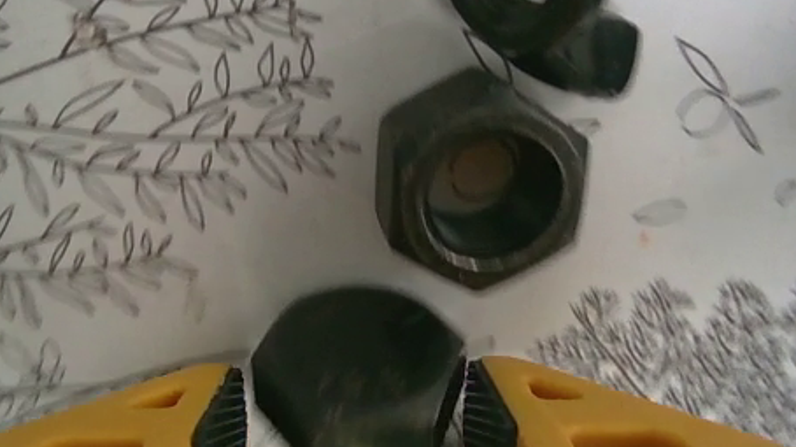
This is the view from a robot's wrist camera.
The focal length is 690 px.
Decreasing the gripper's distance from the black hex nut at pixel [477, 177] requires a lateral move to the right.
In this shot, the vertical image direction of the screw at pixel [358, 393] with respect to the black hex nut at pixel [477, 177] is down.
